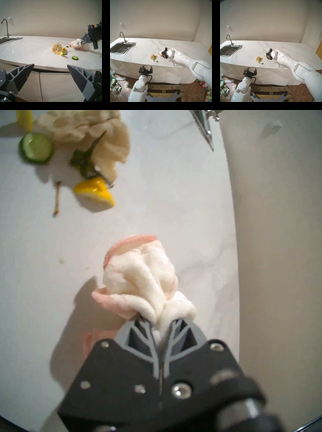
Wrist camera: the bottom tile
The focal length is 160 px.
**Question:** Tell me the distance between the camera and the point at 125,372.
**Answer:** 58 millimetres

**Question:** Would you say the point at 272,237 sits under 1000 millimetres away from the camera?
**Answer:** yes

**Question:** Depth check: which is nearer the camera, the point at 314,209 or the point at 99,260?
**Answer:** the point at 99,260

